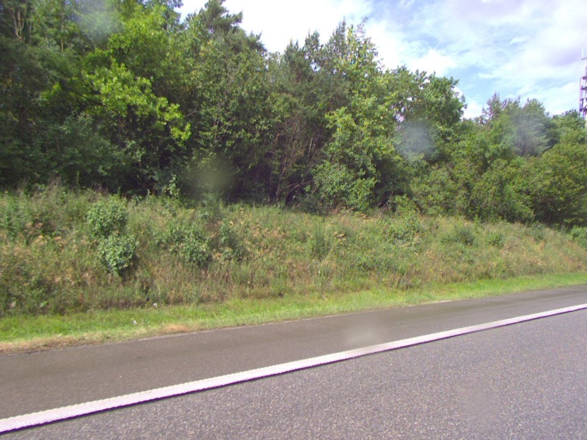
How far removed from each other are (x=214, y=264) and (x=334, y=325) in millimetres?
5110

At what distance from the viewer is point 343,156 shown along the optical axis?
25.8 meters

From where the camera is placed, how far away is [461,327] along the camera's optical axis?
369 inches

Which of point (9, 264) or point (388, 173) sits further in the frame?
point (388, 173)

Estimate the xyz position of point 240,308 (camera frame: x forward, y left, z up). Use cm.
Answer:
(1261, 134, -216)

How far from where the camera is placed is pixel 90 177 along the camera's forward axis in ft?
56.4

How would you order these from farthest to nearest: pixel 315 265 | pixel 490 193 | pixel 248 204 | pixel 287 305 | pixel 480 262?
pixel 490 193 > pixel 480 262 > pixel 248 204 > pixel 315 265 > pixel 287 305

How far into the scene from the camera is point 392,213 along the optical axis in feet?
87.6

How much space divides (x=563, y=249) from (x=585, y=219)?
40.1ft

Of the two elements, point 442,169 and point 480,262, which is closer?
point 480,262

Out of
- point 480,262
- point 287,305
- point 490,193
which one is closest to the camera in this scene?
point 287,305

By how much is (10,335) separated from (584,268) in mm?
32410

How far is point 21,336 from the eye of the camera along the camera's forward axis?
8651 millimetres

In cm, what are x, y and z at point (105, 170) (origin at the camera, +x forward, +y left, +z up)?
(1677, 635, 159)

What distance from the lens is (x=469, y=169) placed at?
37879 millimetres

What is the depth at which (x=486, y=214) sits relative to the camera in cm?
3582

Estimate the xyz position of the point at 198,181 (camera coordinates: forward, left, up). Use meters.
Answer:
(18.63, 3.52, 1.39)

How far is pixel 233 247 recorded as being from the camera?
580 inches

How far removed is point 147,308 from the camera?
11.2 meters

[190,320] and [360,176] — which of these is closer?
[190,320]

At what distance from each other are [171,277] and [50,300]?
10.1ft

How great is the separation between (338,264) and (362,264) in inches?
49.4

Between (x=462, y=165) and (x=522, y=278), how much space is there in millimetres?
11554
